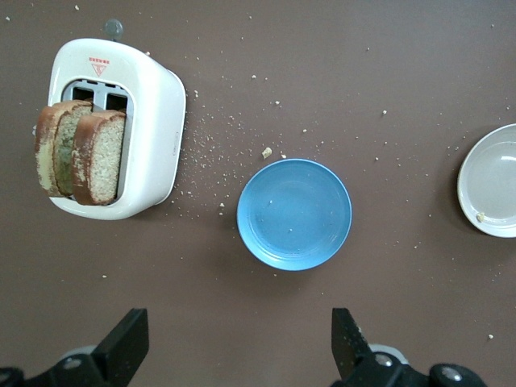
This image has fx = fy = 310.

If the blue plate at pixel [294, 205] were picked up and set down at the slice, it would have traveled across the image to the left.
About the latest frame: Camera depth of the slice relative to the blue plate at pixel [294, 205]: closer.
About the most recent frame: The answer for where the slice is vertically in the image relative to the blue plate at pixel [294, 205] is up.
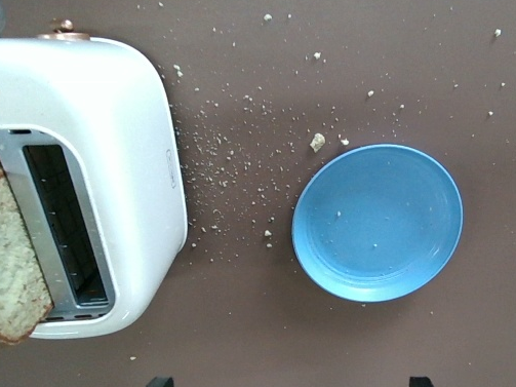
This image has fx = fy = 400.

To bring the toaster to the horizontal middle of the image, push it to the right.
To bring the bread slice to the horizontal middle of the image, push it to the right.
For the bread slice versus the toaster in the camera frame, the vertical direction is down.
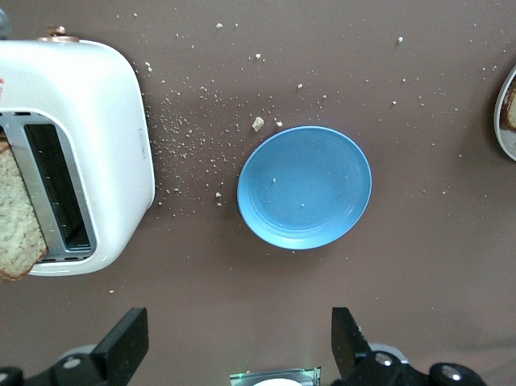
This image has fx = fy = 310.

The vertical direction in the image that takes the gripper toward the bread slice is up.
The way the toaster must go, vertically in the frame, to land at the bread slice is down.
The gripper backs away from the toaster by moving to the right.
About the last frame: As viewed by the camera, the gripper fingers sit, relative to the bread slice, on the right.
